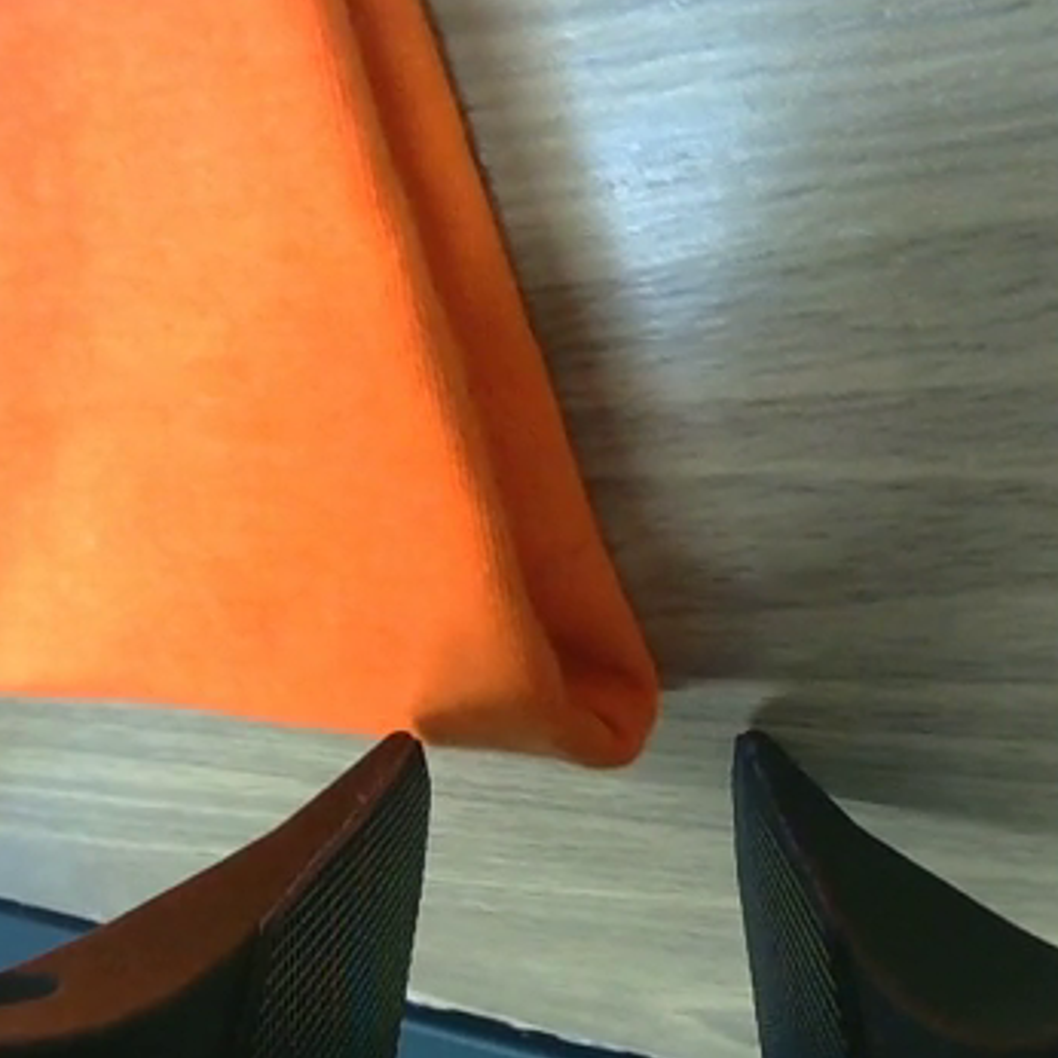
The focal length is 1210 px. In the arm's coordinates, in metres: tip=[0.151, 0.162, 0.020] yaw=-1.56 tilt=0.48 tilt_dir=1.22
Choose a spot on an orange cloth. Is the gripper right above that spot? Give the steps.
Orange cloth: pixel (96, 356)
Going straight down, the gripper lands at: (574, 758)
Error right in the picture ~ -0.065 m
Error up in the picture ~ 0.040 m
Picture right, in the arm's axes = (cos(yaw), sin(yaw)) = (cos(-1.56), sin(-1.56)) = (0.011, -1.000)
Picture up, in the arm's axes = (-sin(yaw), cos(yaw)) = (1.000, 0.011)
Move = error right * picture right + error up * picture up = -0.065 * (0.011, -1.000) + 0.040 * (1.000, 0.011) = (0.039, 0.065) m
Target = tip + move = (0.151, 0.162) + (0.039, 0.065) = (0.190, 0.227) m
Length of the move = sqrt(0.039**2 + 0.065**2) = 0.076 m
Lined up (within 0.02 m)? 0.076 >= 0.02, so no
